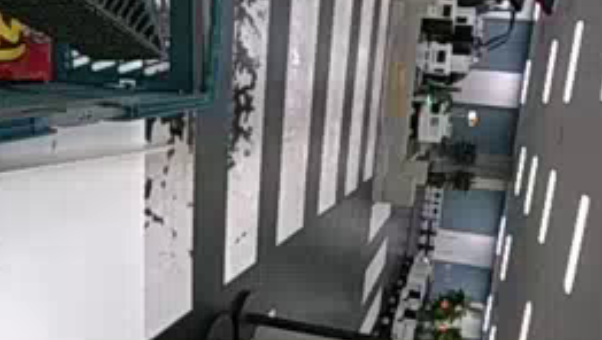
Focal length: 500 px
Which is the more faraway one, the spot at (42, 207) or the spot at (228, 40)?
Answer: spot at (228, 40)
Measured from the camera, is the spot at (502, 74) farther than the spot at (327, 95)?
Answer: Yes.
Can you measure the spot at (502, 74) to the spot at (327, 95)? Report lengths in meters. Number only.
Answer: 10.91
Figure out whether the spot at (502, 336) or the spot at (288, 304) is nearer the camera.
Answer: spot at (288, 304)
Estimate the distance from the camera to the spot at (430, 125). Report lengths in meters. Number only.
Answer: 9.07
